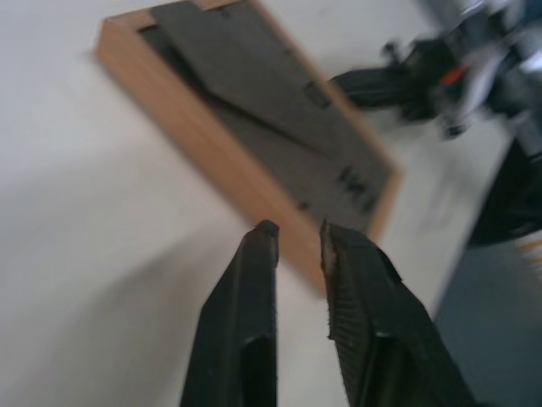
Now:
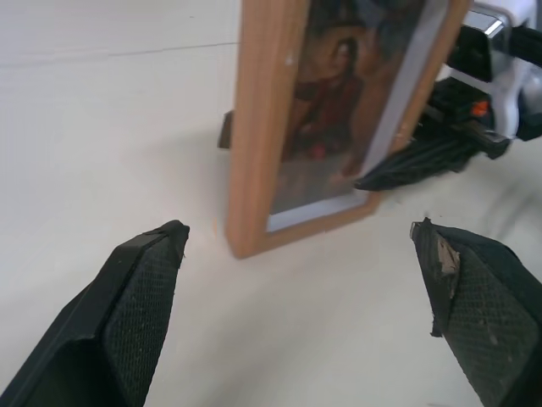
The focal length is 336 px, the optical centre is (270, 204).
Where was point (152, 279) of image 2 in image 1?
on the gripper
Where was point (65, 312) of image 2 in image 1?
on the gripper
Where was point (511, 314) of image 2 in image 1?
on the gripper
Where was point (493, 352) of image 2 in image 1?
on the gripper
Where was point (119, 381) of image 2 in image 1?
on the gripper
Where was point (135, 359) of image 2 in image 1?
on the gripper
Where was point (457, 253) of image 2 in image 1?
on the gripper
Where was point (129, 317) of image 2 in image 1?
on the gripper
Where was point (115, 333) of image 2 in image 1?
on the gripper
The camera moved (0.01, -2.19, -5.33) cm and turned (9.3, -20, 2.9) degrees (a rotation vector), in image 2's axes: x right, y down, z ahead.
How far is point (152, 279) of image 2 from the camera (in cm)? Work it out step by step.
Same point in image 1: it moves with the camera, so can't triangulate
Estimated depth ≈ 7.8 cm
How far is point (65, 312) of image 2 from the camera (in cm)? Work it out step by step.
Same point in image 1: it moves with the camera, so can't triangulate
Estimated depth ≈ 6.2 cm
